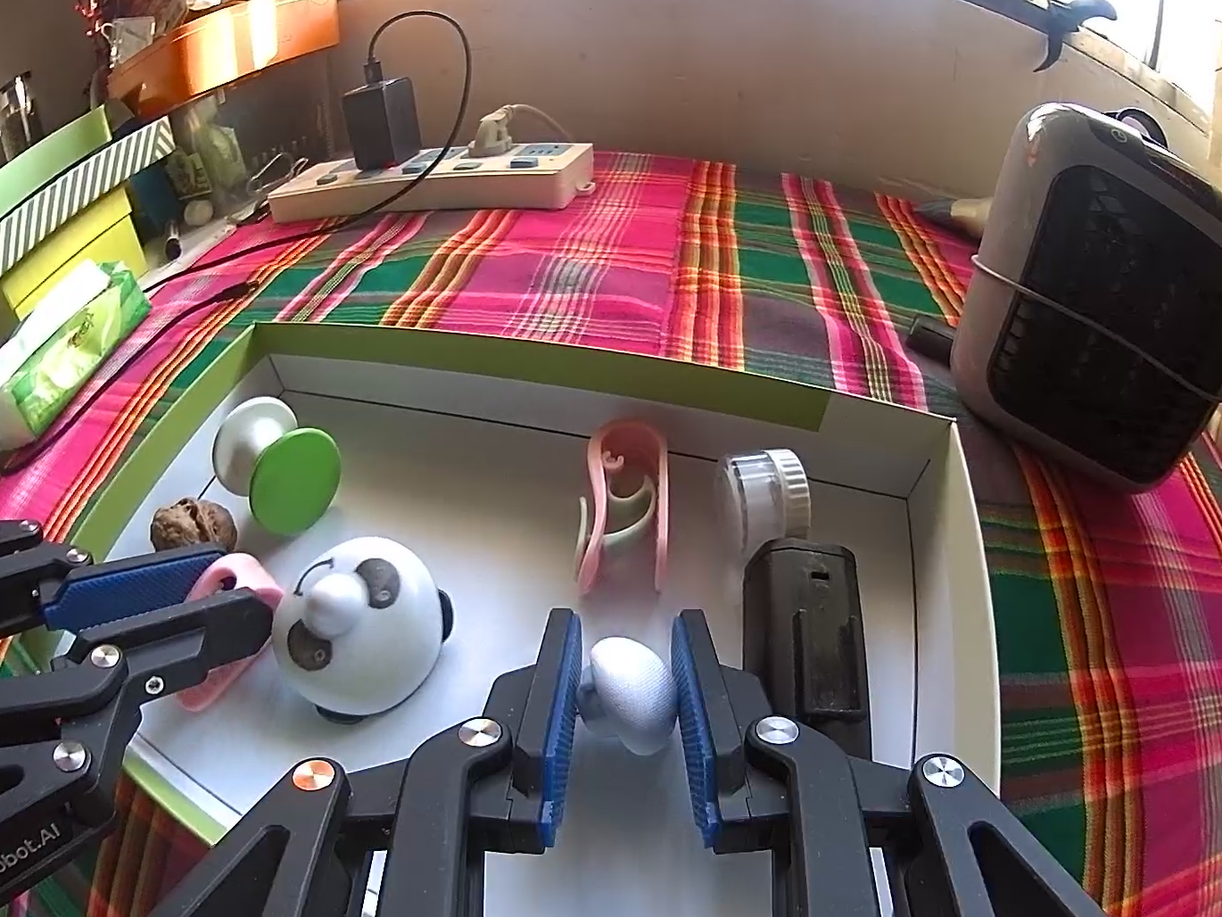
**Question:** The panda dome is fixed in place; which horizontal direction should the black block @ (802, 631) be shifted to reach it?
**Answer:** left

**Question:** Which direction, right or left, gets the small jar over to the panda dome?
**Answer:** left

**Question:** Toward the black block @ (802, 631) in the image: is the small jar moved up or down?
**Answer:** down

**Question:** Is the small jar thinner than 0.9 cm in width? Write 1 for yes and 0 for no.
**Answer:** 0

